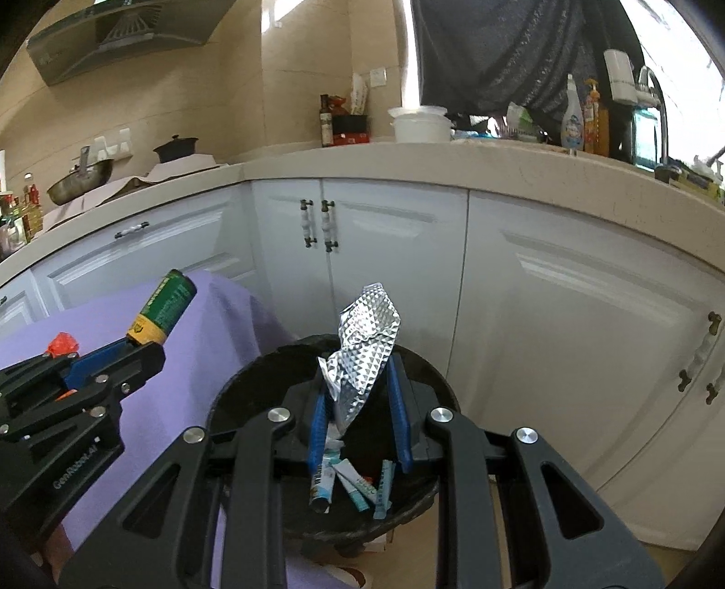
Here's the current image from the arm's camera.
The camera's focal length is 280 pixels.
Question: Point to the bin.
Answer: column 252, row 376

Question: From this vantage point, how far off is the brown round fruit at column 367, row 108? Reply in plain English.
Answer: I can't spot any brown round fruit.

